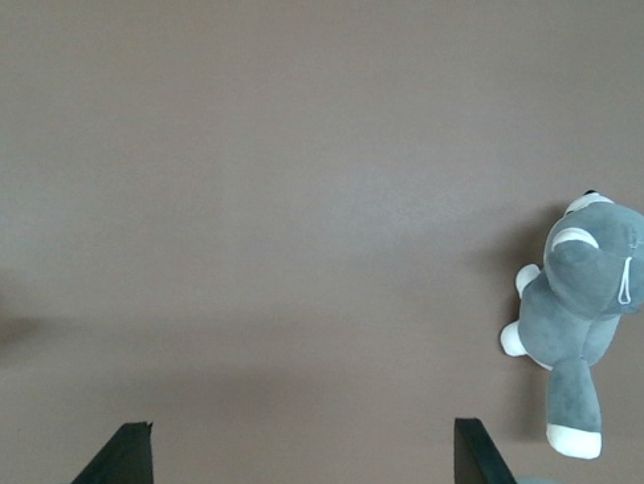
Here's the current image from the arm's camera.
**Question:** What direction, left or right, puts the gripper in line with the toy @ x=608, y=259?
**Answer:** Right.

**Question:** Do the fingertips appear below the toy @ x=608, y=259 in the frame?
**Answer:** Yes.

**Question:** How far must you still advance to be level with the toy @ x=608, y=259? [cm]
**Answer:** Roughly 31.8 centimetres.

